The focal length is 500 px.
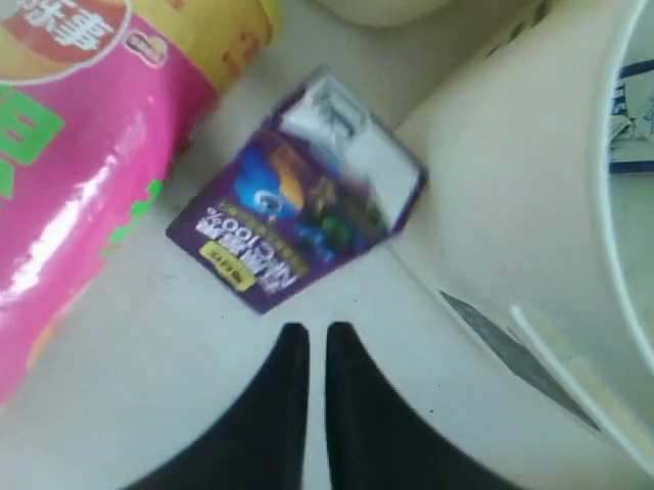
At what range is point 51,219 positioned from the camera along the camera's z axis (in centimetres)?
13.4

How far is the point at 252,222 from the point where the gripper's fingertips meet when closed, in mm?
46

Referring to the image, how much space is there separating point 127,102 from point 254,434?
0.099m

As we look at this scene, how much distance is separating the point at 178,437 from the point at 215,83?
0.142 m

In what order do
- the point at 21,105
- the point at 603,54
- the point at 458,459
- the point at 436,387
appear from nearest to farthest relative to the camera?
the point at 458,459, the point at 603,54, the point at 21,105, the point at 436,387

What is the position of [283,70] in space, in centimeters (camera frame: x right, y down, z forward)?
(-1.7, -6.3, 20.9)

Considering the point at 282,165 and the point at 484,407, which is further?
the point at 484,407

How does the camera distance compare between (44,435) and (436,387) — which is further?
(436,387)

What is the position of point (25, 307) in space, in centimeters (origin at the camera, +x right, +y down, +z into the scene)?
(-8.1, 2.3, 13.7)

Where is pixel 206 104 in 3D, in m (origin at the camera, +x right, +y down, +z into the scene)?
(-0.036, -0.036, 0.152)

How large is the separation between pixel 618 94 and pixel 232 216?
0.192 metres

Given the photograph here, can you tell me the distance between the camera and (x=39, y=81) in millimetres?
129

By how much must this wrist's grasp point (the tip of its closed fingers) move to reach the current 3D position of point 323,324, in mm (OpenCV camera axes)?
(0, 12, 97)

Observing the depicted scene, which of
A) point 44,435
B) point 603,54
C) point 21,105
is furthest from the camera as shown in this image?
point 44,435

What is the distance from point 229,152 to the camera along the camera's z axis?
20.6cm

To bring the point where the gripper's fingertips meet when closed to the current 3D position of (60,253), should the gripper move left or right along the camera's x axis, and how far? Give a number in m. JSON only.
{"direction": "left", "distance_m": 0.071}

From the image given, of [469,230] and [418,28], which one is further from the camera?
[418,28]

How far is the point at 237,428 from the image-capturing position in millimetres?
74

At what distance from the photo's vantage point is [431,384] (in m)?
0.228

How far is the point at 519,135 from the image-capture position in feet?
0.353

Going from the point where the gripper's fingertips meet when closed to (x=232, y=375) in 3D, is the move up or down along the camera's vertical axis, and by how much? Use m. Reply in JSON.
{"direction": "down", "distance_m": 0.031}

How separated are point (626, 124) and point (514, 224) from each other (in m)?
0.163

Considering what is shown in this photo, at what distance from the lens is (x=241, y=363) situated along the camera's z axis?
21.0cm

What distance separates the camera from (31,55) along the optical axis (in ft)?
0.421

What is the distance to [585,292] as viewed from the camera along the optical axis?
0.096 meters

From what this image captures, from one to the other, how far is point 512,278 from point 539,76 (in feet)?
0.153

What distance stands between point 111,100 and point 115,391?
12.1 centimetres
